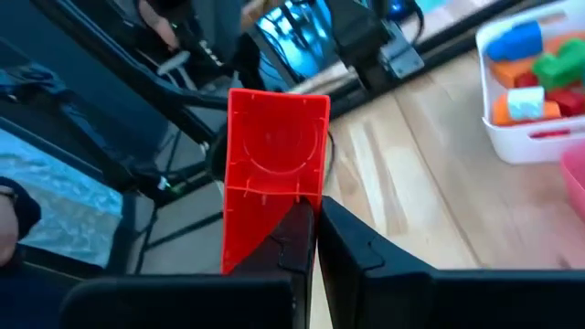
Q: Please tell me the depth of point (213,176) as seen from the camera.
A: around 0.493 meters
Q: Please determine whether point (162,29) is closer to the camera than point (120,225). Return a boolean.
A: true
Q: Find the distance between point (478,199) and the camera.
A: around 0.372 meters
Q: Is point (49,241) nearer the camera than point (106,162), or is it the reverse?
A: point (106,162)
